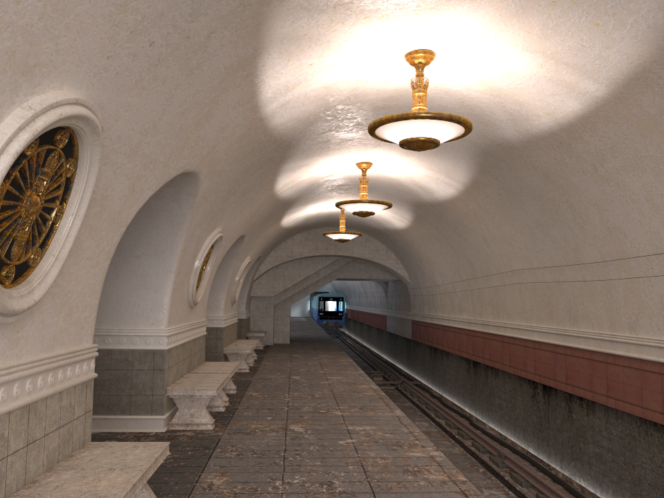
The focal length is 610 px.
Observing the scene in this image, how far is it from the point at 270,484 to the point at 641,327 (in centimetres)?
465

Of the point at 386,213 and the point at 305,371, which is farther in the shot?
the point at 386,213

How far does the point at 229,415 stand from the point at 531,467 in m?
4.95

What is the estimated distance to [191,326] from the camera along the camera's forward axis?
9.19 metres

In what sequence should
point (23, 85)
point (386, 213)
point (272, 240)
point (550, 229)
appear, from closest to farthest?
point (23, 85) → point (550, 229) → point (386, 213) → point (272, 240)

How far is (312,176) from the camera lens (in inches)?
438

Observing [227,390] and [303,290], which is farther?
[303,290]

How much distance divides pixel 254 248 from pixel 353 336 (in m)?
28.5

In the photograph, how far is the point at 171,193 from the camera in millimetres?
6764

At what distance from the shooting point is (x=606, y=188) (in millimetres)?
6878

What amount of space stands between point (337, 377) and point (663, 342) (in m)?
7.23

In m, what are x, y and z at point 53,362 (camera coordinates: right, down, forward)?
(-1.78, 0.73, 3.94)

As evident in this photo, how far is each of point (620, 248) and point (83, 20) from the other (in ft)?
21.1

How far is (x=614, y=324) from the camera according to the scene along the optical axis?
7702mm

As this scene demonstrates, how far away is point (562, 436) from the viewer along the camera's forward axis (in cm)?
938

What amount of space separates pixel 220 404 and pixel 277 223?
6677 mm

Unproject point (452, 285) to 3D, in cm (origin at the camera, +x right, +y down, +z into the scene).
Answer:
(300, 90, 1522)

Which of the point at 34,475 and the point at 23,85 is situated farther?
the point at 34,475

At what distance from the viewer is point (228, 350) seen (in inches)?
528

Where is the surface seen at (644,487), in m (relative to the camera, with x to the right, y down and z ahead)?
(3.67, 2.81, 7.16)

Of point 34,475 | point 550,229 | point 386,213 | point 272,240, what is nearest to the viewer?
point 34,475

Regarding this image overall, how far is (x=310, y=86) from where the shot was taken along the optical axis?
6.26 metres

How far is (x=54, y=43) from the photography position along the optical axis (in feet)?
9.06
